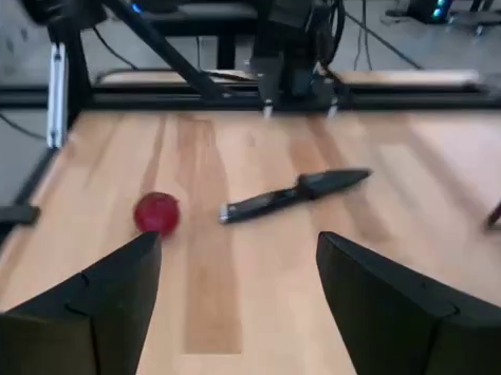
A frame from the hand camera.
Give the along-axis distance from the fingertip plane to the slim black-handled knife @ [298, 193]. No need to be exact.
Estimated 11 in.
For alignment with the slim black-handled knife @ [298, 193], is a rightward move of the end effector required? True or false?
True
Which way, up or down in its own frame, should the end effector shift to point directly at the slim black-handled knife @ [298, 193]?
The gripper should go down.
